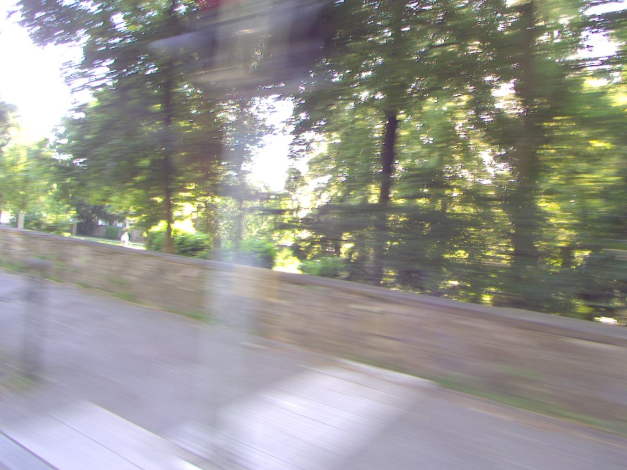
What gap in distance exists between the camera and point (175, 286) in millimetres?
7048

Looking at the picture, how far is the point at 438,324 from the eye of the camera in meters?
4.53

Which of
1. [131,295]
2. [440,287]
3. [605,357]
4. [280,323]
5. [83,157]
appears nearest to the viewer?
[605,357]

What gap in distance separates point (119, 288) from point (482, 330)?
6111mm

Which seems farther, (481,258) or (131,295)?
(131,295)

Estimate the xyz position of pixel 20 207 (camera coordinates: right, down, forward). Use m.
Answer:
(-9.83, -0.85, 16.39)

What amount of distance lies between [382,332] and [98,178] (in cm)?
983

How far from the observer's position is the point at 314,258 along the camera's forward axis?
28.9 feet

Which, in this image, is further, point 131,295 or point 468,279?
point 131,295

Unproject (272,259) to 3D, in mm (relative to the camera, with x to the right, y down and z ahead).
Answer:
(-1924, 1160, 22179)

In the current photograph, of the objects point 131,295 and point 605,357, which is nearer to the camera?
point 605,357

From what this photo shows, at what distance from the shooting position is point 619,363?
3.57 m

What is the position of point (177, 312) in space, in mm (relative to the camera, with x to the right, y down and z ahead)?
(-2008, 1129, 6976)

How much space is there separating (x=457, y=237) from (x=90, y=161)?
31.8 ft

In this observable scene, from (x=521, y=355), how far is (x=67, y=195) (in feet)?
47.5

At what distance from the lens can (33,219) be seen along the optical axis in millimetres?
19187

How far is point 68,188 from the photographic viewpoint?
48.8 ft

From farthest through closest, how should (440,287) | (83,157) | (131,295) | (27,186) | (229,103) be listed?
(27,186)
(83,157)
(131,295)
(440,287)
(229,103)

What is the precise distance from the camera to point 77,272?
8.75 meters

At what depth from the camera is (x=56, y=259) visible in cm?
927

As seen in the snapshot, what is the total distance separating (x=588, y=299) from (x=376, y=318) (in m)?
3.69

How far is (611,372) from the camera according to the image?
3593mm

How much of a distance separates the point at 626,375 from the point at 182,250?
23.9m
